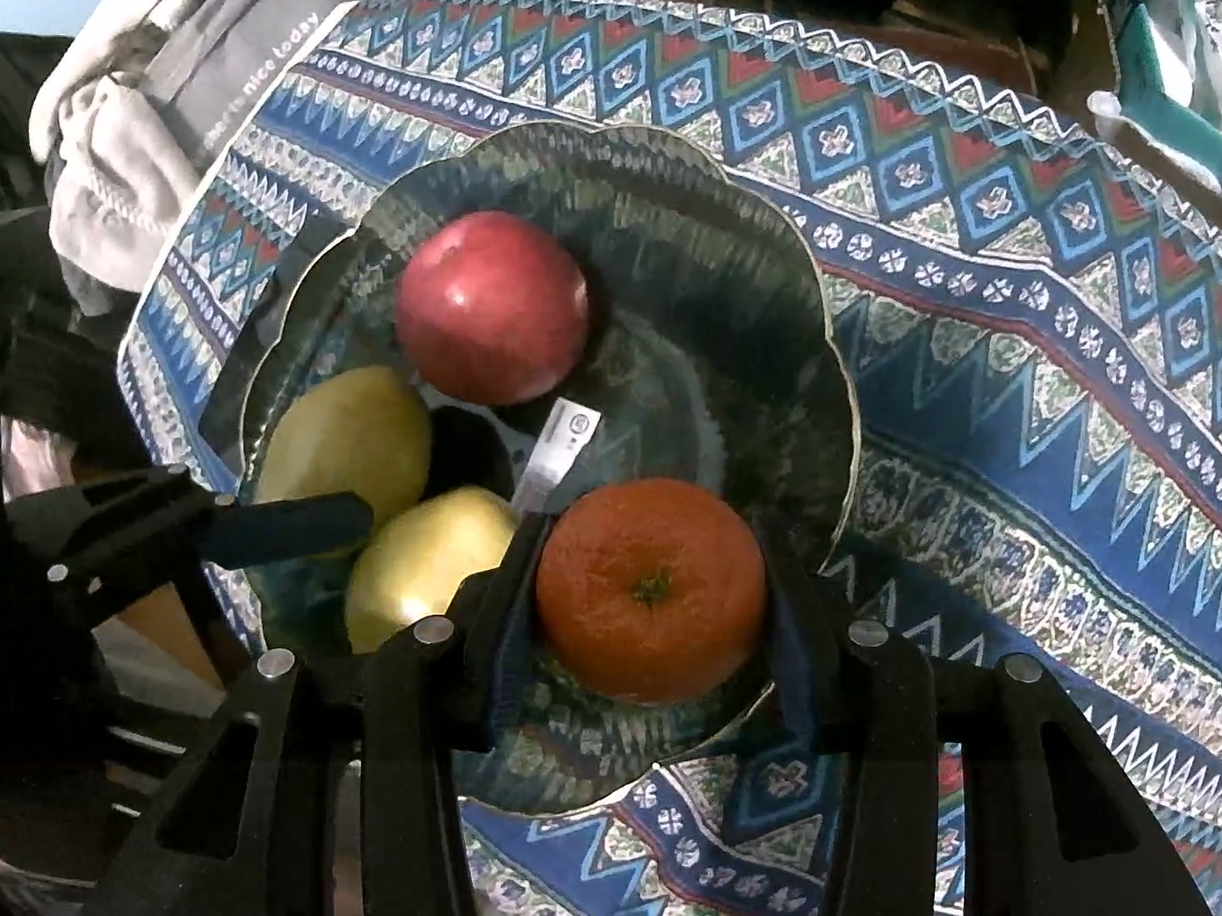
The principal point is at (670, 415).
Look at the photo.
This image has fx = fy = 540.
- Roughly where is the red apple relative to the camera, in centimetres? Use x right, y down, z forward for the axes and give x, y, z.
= (-5.0, -3.0, 16.7)
